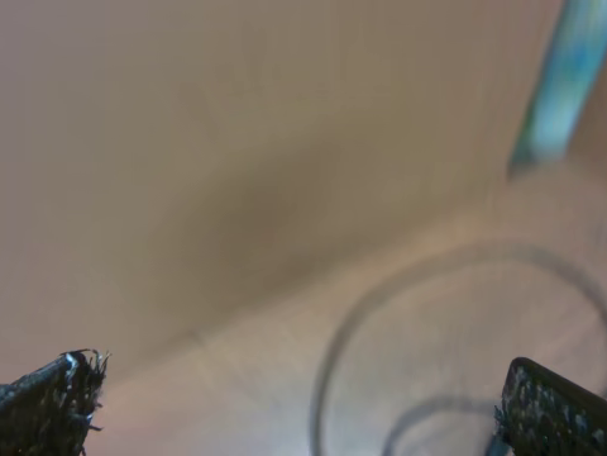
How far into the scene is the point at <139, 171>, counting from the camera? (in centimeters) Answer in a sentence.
From where the picture was taken, the point at <139, 171> is about 26.3 cm away.
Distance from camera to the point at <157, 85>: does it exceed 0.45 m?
no
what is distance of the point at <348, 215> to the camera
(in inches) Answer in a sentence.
Seen from the camera, the point at <348, 215> lies at a depth of 15.5 in.
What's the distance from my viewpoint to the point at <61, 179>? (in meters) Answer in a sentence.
The range from the camera to the point at <61, 179> is 0.243 m.
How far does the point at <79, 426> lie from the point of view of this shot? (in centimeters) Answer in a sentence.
The camera is separated from the point at <79, 426> by 8.9 cm.
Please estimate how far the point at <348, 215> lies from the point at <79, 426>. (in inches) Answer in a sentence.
The vector from the point at <348, 215> to the point at <79, 426> has a length of 12.7 in.
